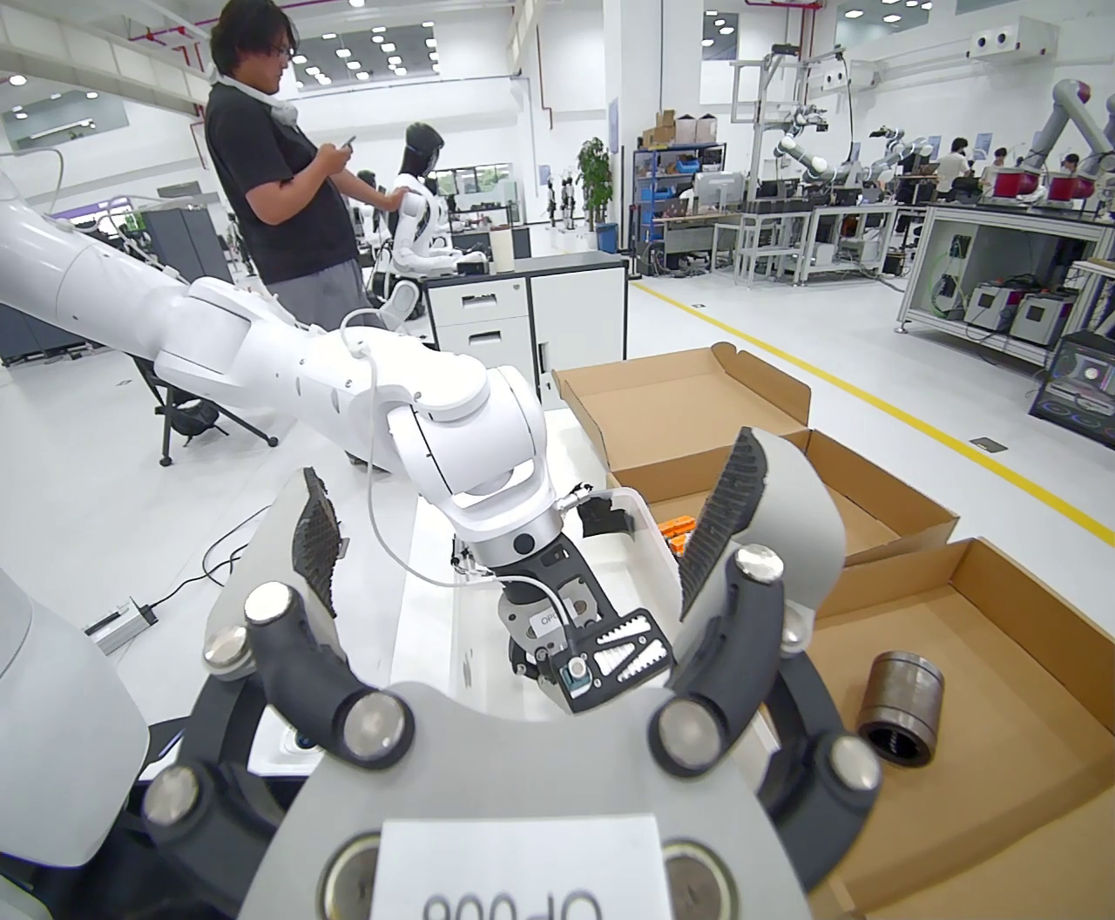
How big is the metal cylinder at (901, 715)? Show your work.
Real size ≈ 8.1 cm
Opposite edges: (889, 760), (918, 655)
Apparent size = √((918 - 889)² + (760 - 655)²) = 109 px
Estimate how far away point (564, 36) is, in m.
5.365
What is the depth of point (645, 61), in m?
4.834
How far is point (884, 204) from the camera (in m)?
4.369
